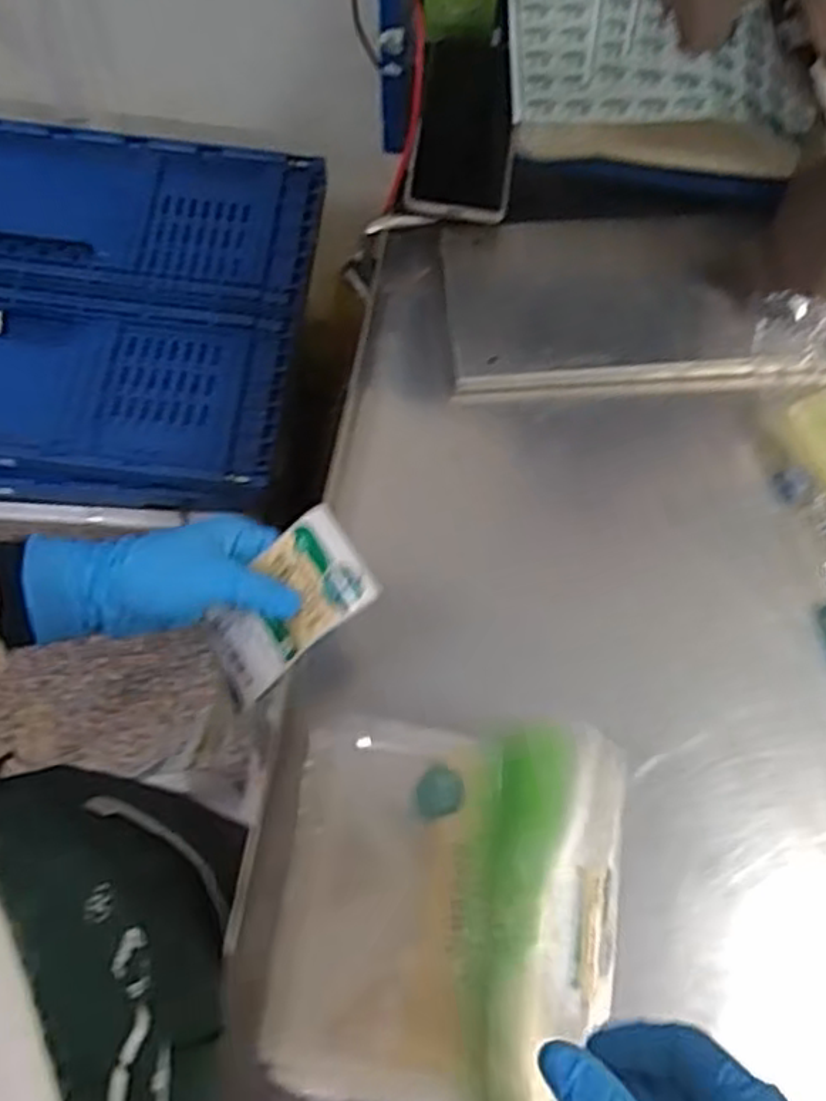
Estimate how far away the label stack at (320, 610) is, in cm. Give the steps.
Opposite edges: (222, 665), (354, 548)
True size ≈ 10.5 cm
Size in the image = √((354 − 222)² + (665 − 548)²) = 176 px
Focal length ≈ 870 px
Distance from the camera = focal length × true size / size in the image = 870 × 10.5 / 176 = 51.9 cm
